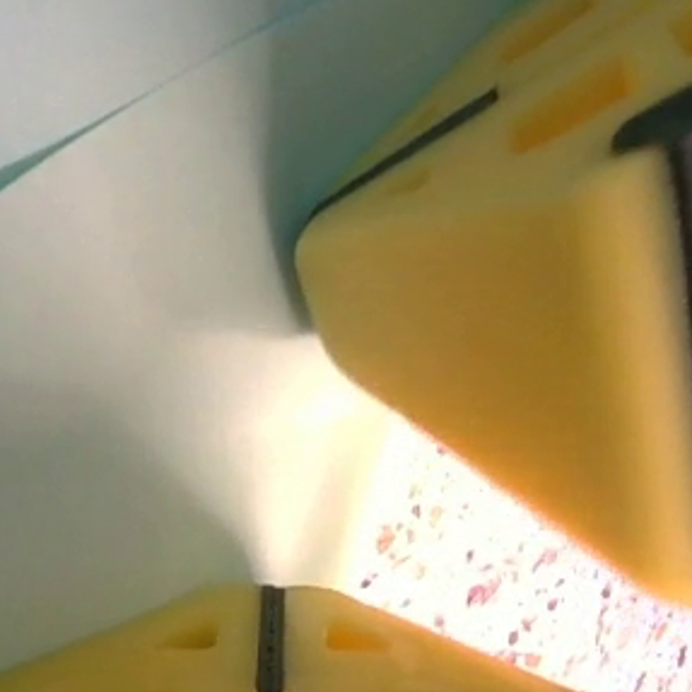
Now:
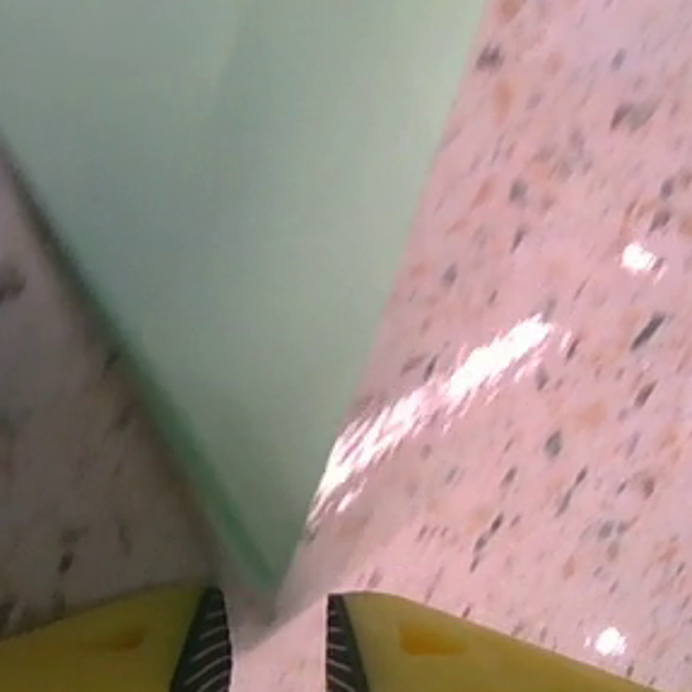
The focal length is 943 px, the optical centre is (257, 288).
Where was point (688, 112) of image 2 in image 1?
[525, 577]
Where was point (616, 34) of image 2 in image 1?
[466, 538]
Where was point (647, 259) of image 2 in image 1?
out of view
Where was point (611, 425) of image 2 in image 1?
out of view
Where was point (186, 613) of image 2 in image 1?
on the gripper
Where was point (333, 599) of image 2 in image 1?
on the gripper
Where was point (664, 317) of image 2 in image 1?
out of view
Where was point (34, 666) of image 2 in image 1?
on the gripper
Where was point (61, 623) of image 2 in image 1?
on the gripper
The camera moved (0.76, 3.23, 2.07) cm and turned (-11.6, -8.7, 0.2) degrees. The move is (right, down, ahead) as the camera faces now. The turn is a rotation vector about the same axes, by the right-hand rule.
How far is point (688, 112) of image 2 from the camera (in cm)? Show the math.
Same point in image 1: (525, 577)
Lens distortion: small
Corrected for the turn = (525, 577) rotated by (11.6, 8.7, -0.2) degrees = (674, 386)
Parallax in y = 386 - 112 = 274 px
Pixels from centre = 386 - 288 = 98 px
Depth = (focal length * move down - pixels from centre * move ahead) / parallax = (943 * 3.23 - 98 * 2.07) / 274 = (3045.89 - 202.86) / 274 = 2843.03 / 274 = 10.4 cm
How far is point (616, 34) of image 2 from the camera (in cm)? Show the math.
Same point in image 1: (466, 538)
Lens distortion: small
Corrected for the turn = (466, 538) rotated by (11.6, 8.7, -0.2) degrees = (614, 347)
Parallax in y = 347 - 34 = 313 px
Pixels from centre = 347 - 288 = 59 px
Depth = (focal length * move down - pixels from centre * move ahead) / parallax = (943 * 3.23 - 59 * 2.07) / 313 = (3045.89 - 122.13) / 313 = 2923.76 / 313 = 9.3 cm
